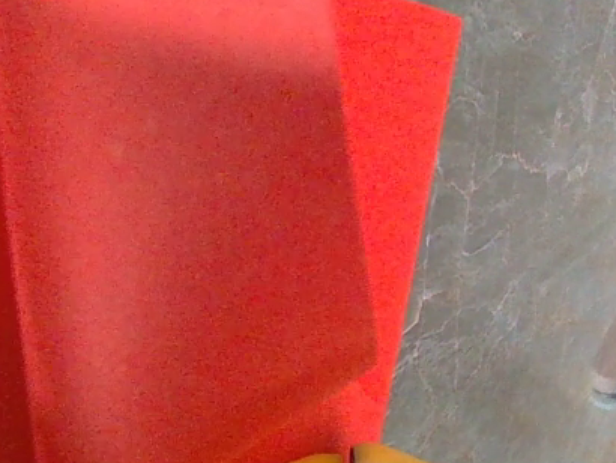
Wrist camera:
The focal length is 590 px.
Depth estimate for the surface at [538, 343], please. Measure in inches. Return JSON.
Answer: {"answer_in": 7.0}
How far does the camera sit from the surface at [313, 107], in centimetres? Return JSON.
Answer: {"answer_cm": 7.1}
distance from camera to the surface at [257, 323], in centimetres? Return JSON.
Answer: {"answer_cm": 7.2}
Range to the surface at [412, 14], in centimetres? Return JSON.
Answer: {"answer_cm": 8.3}
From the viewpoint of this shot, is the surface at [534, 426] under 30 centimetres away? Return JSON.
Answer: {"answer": true}
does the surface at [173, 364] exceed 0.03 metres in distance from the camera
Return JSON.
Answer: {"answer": true}
